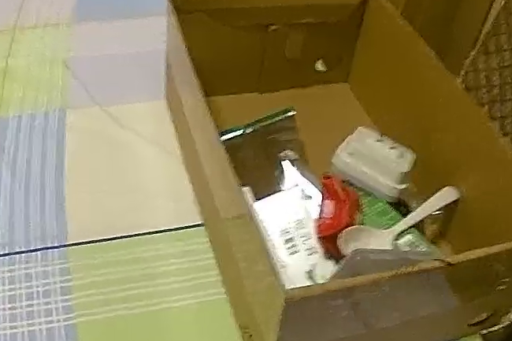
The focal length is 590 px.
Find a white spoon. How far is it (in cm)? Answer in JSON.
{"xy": [399, 230], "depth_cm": 44.6}
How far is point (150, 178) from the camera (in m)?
0.53
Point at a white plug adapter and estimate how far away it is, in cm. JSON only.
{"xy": [372, 163], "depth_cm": 46.6}
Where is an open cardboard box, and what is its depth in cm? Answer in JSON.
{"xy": [482, 190], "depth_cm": 46.1}
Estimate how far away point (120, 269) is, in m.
0.46
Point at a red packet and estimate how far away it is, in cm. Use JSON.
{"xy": [340, 202], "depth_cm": 43.0}
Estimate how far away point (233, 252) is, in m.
0.41
